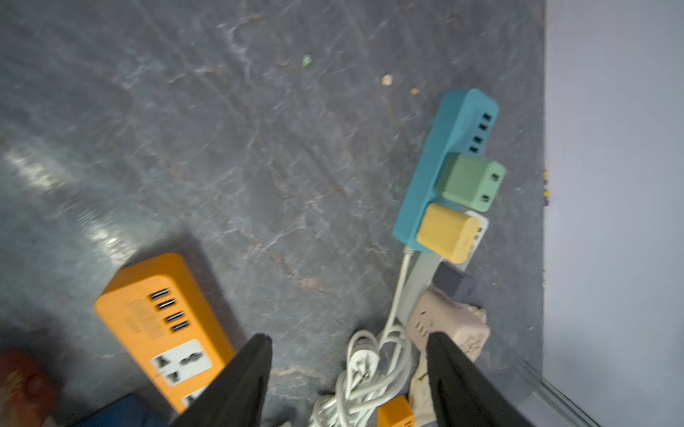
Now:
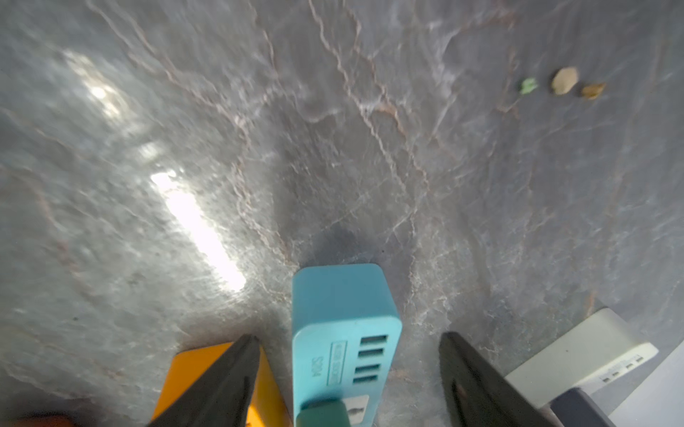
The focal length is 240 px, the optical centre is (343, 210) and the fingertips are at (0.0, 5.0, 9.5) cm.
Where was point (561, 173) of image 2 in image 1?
[344, 98]
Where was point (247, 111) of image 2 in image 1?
[130, 80]
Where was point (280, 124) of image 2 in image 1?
[152, 85]
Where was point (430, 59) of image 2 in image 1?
[226, 42]
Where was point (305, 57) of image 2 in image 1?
[156, 49]
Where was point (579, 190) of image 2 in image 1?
[363, 109]
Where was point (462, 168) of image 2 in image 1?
[276, 101]
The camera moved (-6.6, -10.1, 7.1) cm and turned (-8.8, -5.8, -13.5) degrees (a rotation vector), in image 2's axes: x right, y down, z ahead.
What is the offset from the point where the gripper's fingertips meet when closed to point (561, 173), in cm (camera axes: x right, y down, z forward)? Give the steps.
In image 1: (344, 98)
Lens distortion: small
With the camera's turn undone = (344, 98) rotated by (8.8, 5.8, 13.5) degrees = (403, 55)
Parallax in x = 403 − 561 = -158 px
Pixels from centre = 403 − 343 = 60 px
Depth = (focal length × move right − pixels from centre × move ahead) ÷ parallax = (240 × (-6.6) − 60 × 7.1) ÷ (-158) = (-1584 − 426) ÷ (-158) = -2010 ÷ (-158) = 12.7 cm
Right of the camera = (x − centre x) × depth ÷ focal length = (561 − 343) × 12.7 ÷ 240 = 11.5 cm
Down from the camera = (y − centre y) × depth ÷ focal length = (173 − 210) × 12.7 ÷ 240 = -2.0 cm
Offset = (right, down, depth) − fingertips = (11.5, -2.0, 12.7) − (0.0, 5.0, 9.5) = (11.5, -7.0, 3.2) cm
If I closed now, would that point be between the fingertips? no
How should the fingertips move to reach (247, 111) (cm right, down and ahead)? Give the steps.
In image 1: (130, 80)
Lens distortion: small, but non-square pixels can throw off triangulation
Depth ≈ 8.2 cm
Right of the camera ≈ -3.3 cm
Down from the camera ≈ -3.2 cm
Offset = (right, down, depth) − fingertips = (-3.3, -3.2, 8.2) − (0.0, 5.0, 9.5) = (-3.3, -8.2, -1.3) cm
If I closed now, would that point be between the fingertips? no
